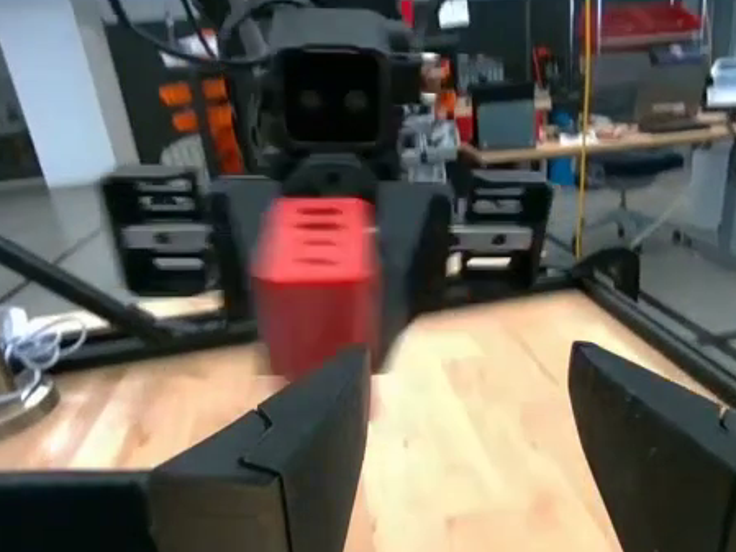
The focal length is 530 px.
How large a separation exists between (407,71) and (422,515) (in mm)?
282

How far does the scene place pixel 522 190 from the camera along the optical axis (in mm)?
230

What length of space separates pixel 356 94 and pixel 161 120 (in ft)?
14.88

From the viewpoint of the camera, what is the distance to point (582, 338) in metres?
0.54

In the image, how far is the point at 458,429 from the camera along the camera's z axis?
43.0 centimetres

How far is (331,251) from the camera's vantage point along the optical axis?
0.468ft

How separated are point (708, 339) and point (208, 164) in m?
2.33

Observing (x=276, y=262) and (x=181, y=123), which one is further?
(x=181, y=123)

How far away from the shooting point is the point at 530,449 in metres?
0.40

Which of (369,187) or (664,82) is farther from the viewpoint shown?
(664,82)

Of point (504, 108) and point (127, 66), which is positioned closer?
point (504, 108)

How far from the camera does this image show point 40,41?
15.094ft

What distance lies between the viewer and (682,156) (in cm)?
286.6

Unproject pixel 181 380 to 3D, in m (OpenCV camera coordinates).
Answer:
(-0.191, 0.108, 0.565)

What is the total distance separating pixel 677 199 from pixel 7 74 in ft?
17.43

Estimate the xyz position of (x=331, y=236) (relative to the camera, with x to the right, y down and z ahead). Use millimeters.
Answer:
(-10, -11, 150)

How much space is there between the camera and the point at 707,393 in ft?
1.39

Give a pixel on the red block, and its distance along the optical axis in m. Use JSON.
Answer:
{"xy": [313, 284], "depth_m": 0.132}
